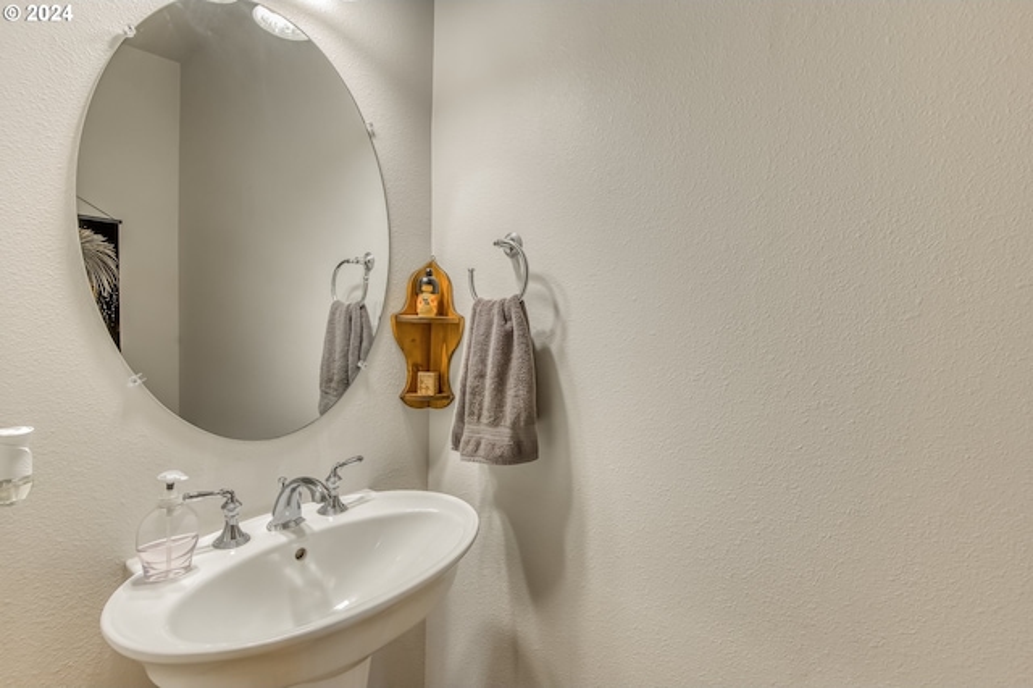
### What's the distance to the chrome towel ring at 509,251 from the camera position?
~124.5 centimetres

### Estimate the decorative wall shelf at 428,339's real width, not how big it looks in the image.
~15.4 centimetres

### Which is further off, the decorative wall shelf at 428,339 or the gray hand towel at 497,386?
the decorative wall shelf

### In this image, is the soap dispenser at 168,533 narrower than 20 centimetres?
yes

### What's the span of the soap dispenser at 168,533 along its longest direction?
~18.1 centimetres

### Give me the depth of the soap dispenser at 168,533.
~95.4 centimetres

